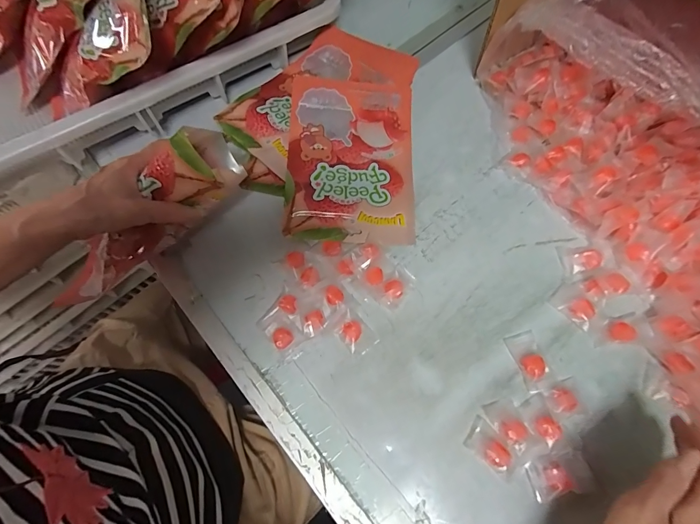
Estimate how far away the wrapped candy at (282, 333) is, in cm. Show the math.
Endpoints: (269, 314), (298, 357)
Real span ≈ 5.6 cm
Span in the image = sqrt((298 - 269)^2 + (357 - 314)^2) = 52 px
Focal length ≈ 350 px
Distance = focal length * real span / span in the image = 350 * 5.6 / 52 = 37.7 cm
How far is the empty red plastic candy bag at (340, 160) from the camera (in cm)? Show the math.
Endpoints: (349, 81), (349, 242)
Real span ≈ 19.9 cm
Span in the image = 242 - 81 = 161 px
Distance = focal length * real span / span in the image = 350 * 19.9 / 161 = 43.3 cm
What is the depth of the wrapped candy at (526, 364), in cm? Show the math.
Endpoints: (516, 333), (544, 389)
Real span ≈ 6.3 cm
Span in the image = sqrt((544 - 516)^2 + (389 - 333)^2) = 63 px
Distance = focal length * real span / span in the image = 350 * 6.3 / 63 = 35.0 cm
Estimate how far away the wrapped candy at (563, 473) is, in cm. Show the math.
Endpoints: (530, 483), (588, 466)
Real span ≈ 5.6 cm
Span in the image = sqrt((588 - 530)^2 + (483 - 466)^2) = 60 px
Distance = focal length * real span / span in the image = 350 * 5.6 / 60 = 32.7 cm
